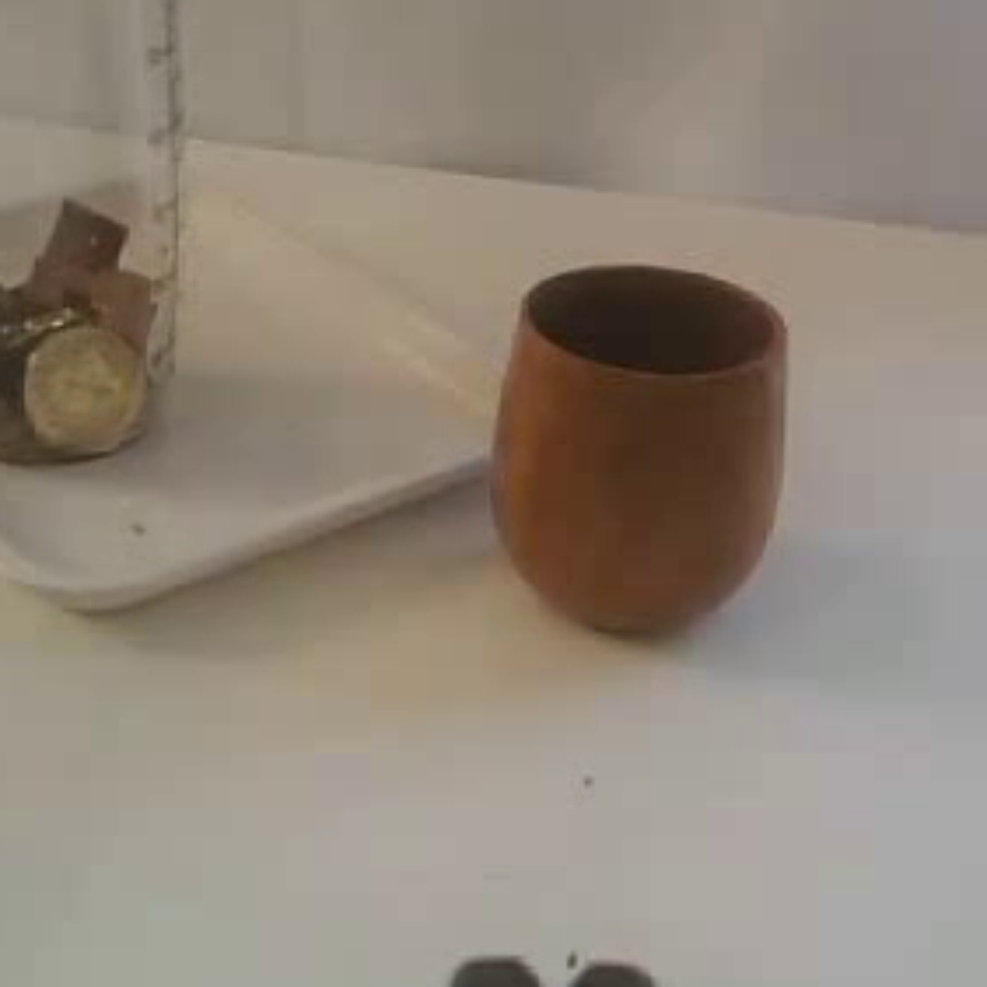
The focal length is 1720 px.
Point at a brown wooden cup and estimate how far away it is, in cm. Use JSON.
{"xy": [645, 404], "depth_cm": 39.5}
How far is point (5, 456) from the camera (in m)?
0.490
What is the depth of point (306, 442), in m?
0.517
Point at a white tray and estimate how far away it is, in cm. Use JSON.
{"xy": [323, 404], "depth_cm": 53.9}
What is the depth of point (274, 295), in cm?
60.2
